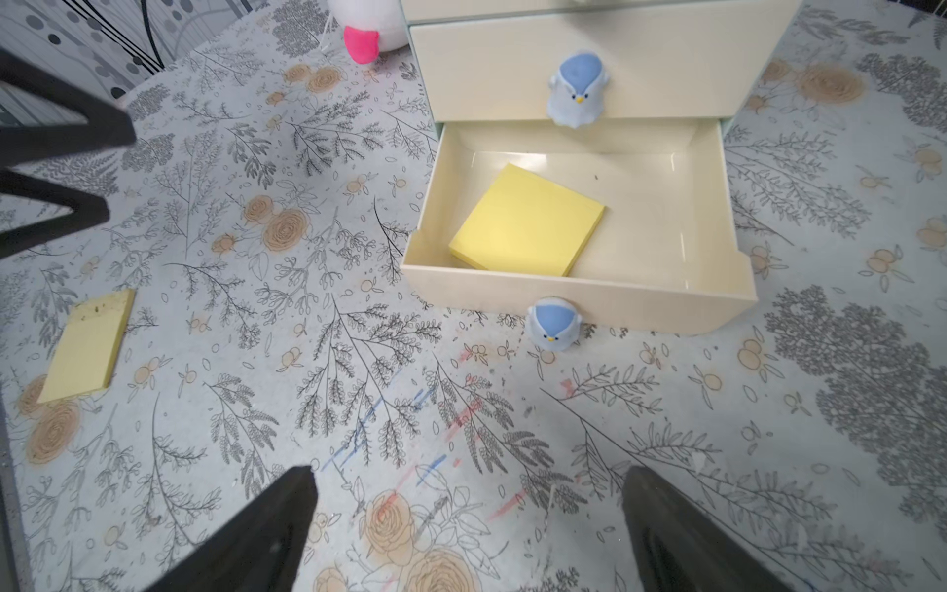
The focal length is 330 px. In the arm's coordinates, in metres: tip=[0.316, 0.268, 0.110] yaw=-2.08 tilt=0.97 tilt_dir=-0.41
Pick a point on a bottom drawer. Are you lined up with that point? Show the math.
Bottom drawer: at (662, 274)
Where the gripper would land if it went straight down: (494, 487)
Gap right in the picture ≈ 0.109 m
Gap up in the picture ≈ 0.111 m
Picture right, in the arm's axes = (cos(yaw), sin(yaw)) = (cos(-2.08), sin(-2.08)) = (-0.487, -0.873)
Picture up, in the arm's axes = (-sin(yaw), cos(yaw)) = (0.873, -0.487)
Move = gap right × picture right + gap up × picture up = 0.109 × (-0.487, -0.873) + 0.111 × (0.873, -0.487) = (0.044, -0.149) m
New position = tip + move = (0.316, 0.268) + (0.044, -0.149) = (0.360, 0.119) m
Length of the move = √(0.044² + (-0.149)²) = 0.155 m
Lined up (within 0.02 m)? 0.155 ≥ 0.02, so no
